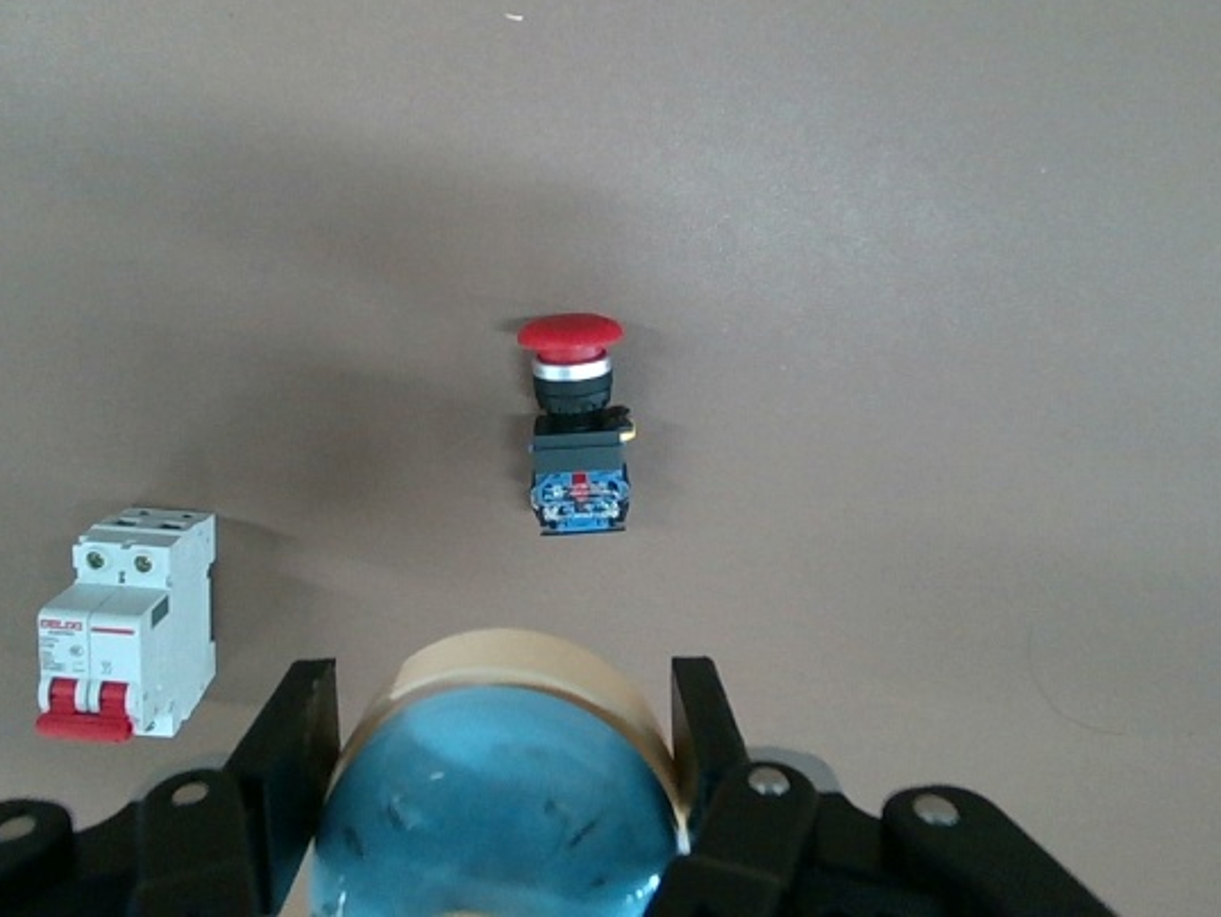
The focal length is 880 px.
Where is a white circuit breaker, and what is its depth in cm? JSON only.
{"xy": [128, 645], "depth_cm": 29.8}
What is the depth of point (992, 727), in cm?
36.7
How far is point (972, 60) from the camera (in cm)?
31.8
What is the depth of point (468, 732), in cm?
12.9
